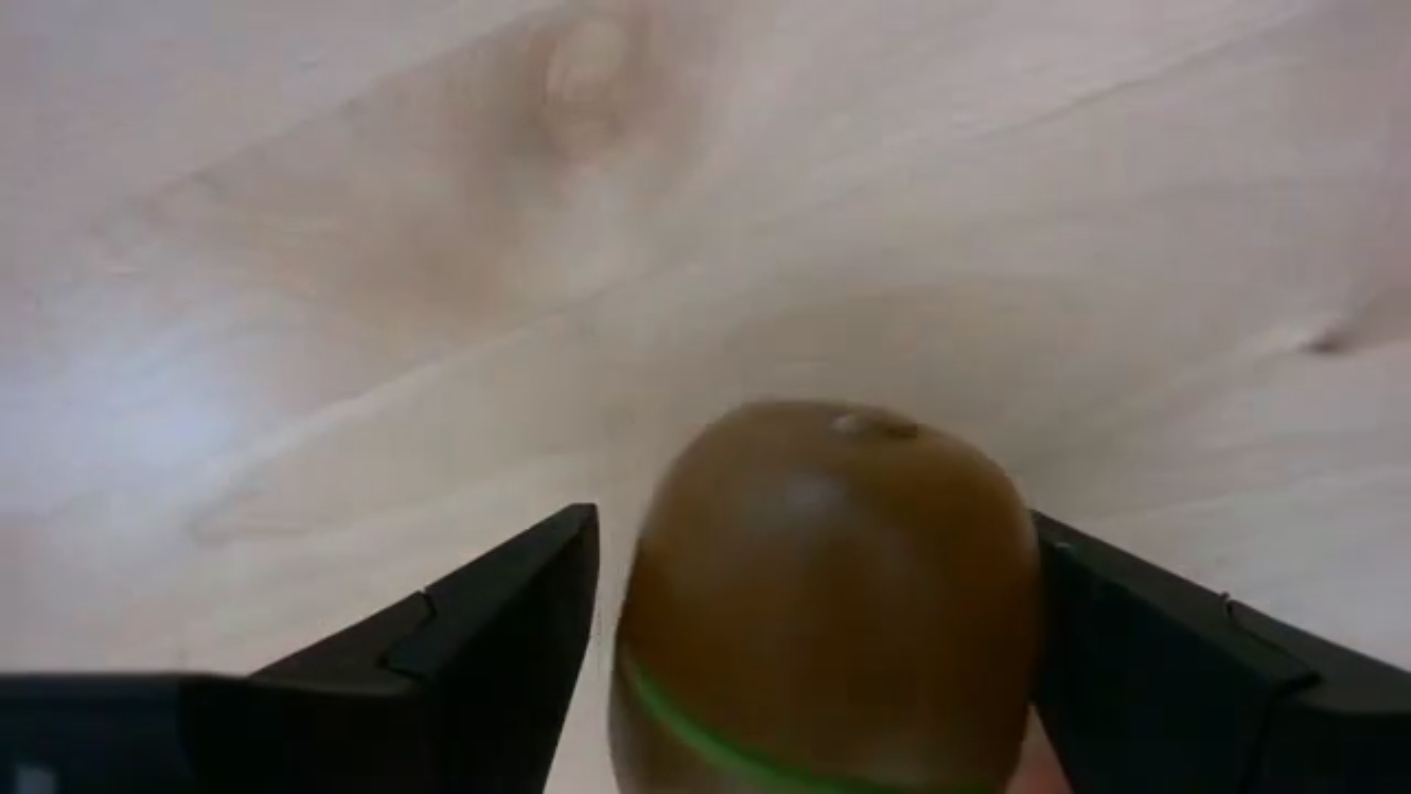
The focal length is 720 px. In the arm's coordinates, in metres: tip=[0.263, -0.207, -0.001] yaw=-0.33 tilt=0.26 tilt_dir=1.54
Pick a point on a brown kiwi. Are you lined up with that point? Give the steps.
Brown kiwi: pixel (827, 596)
Spot straight below the gripper: (778, 529)
Error right in the image ~ 0.005 m
Error up in the image ~ 0.002 m
Image right, in the arm's axes = (cos(yaw), sin(yaw)) = (cos(-0.33), sin(-0.33)) = (0.946, -0.324)
Image up, in the arm's axes = (-sin(yaw), cos(yaw)) = (0.324, 0.946)
Move = error right * image right + error up * image up = 0.005 * (0.946, -0.324) + 0.002 * (0.324, 0.946) = (0.005, 0.000) m
Target = tip + move = (0.263, -0.207) + (0.005, 0.000) = (0.268, -0.207) m
Length of the move = sqrt(0.005**2 + 0.000**2) = 0.005 m
Lined up (within 0.02 m)? 0.005 < 0.02, so yes
